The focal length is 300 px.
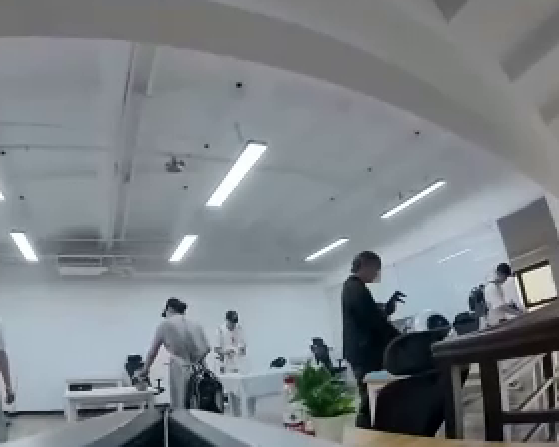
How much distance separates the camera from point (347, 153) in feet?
15.497

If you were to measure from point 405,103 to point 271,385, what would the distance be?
328.6cm

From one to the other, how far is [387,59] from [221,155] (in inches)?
117.37

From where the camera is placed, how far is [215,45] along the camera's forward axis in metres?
1.073

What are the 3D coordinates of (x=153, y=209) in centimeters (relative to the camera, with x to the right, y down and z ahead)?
(-209.7, -27.7, 483.8)

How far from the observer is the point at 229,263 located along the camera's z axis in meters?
6.444

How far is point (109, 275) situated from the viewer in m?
5.224

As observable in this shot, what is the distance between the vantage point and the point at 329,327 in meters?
6.891

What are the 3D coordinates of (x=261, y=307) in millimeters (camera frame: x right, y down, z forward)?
(-332, 1788, 6431)

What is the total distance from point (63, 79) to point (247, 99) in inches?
74.39

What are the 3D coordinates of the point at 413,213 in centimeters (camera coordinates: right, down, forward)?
(261.3, -22.2, 614.9)

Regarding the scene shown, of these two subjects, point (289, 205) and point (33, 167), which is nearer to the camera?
point (33, 167)

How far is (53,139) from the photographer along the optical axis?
8.649 feet

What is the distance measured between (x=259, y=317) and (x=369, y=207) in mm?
3264

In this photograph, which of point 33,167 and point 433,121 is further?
point 33,167

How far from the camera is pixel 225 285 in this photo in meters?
6.237

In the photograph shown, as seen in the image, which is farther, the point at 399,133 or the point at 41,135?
the point at 399,133

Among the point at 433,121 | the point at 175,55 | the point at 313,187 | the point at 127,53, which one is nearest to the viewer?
the point at 433,121

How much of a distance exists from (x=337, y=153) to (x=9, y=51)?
13.752ft

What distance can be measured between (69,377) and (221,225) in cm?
426.3

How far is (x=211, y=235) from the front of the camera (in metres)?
6.391

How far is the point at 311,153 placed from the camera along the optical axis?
178.82 inches

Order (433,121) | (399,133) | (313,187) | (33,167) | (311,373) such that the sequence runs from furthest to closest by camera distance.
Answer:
(313,187) → (399,133) → (33,167) → (433,121) → (311,373)
